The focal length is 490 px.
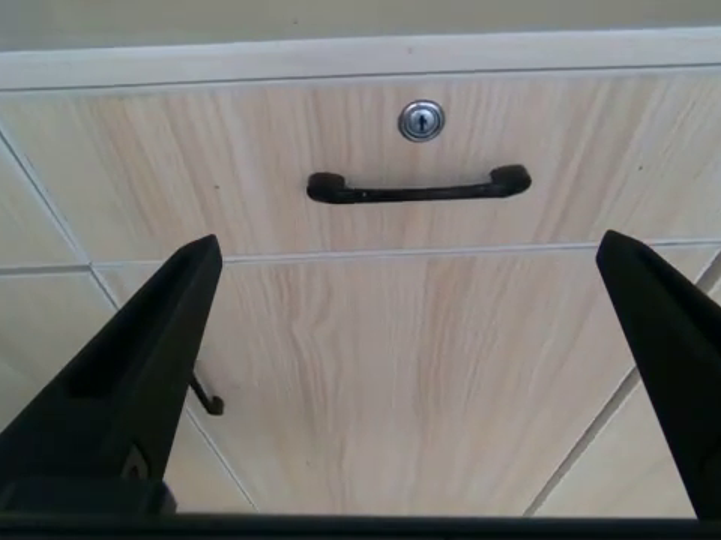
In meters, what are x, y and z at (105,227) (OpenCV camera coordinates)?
(-0.161, -0.027, 0.317)

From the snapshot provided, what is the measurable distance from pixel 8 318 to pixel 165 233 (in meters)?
0.19

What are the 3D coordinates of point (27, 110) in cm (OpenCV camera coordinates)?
(-16.4, -7.9, 24.7)

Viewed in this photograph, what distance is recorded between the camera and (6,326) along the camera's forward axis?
1.358ft

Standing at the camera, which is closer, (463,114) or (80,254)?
(463,114)

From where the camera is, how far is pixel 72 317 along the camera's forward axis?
1.326ft

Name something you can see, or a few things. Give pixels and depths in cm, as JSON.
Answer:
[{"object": "drawer handle", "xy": [418, 188], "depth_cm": 29.8}]

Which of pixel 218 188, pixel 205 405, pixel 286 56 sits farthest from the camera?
pixel 205 405

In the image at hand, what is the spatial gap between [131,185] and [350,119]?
0.13 meters

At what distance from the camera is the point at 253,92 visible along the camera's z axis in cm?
24.6

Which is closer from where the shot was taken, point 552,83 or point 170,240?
point 552,83

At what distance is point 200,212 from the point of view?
0.31 m

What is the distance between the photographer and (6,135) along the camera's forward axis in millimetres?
258

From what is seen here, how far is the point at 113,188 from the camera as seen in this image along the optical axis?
0.29 metres

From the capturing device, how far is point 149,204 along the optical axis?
11.93 inches

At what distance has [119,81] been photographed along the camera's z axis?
240 millimetres

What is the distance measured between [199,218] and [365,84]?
0.14m

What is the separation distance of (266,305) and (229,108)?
18.7 centimetres
